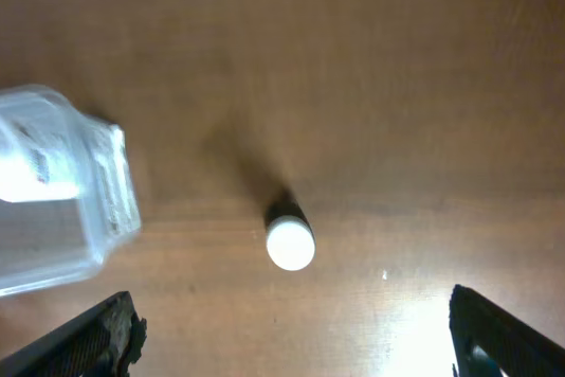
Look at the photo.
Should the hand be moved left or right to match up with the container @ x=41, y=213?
left
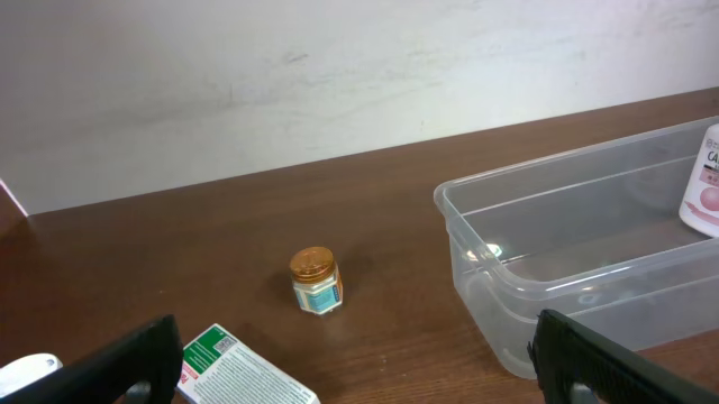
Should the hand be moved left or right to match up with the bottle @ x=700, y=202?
right
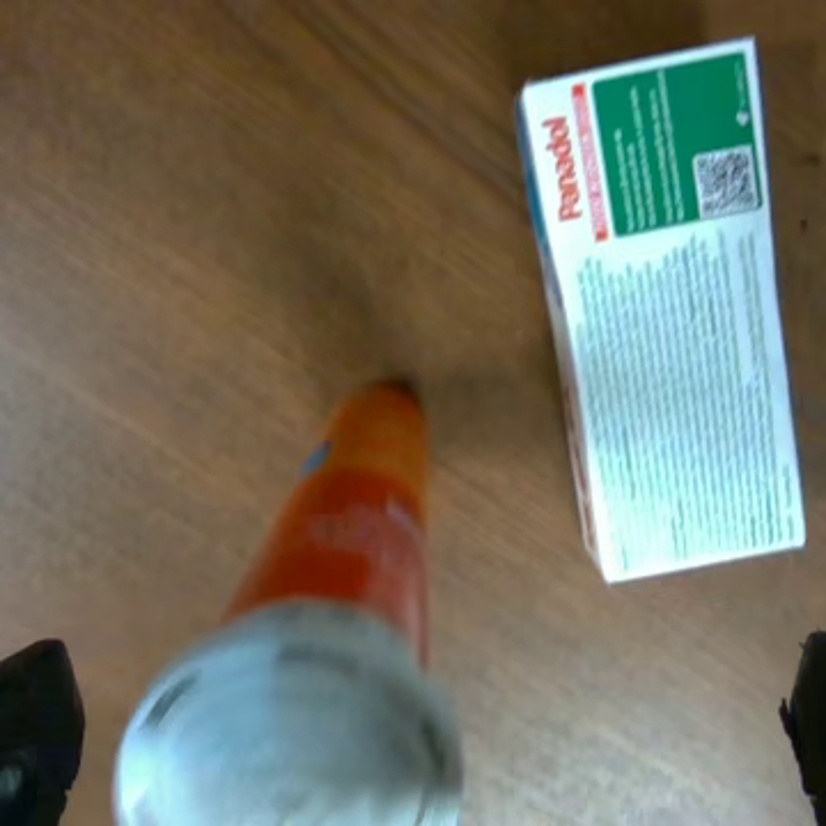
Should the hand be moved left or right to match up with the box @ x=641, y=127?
right
